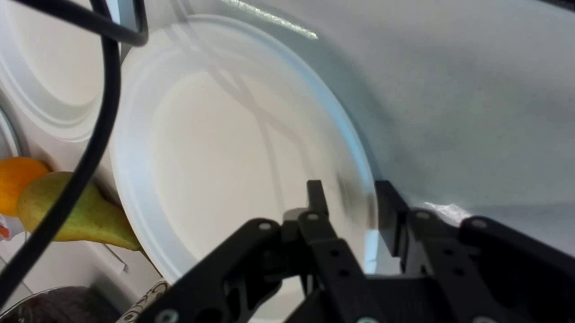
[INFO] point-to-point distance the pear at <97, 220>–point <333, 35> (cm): 25.8
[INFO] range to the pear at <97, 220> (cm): 29.2
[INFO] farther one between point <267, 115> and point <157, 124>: point <157, 124>
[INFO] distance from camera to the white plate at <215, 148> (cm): 21.9
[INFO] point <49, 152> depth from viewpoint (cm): 36.5
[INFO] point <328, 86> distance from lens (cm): 17.1
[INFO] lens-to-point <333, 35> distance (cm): 16.4
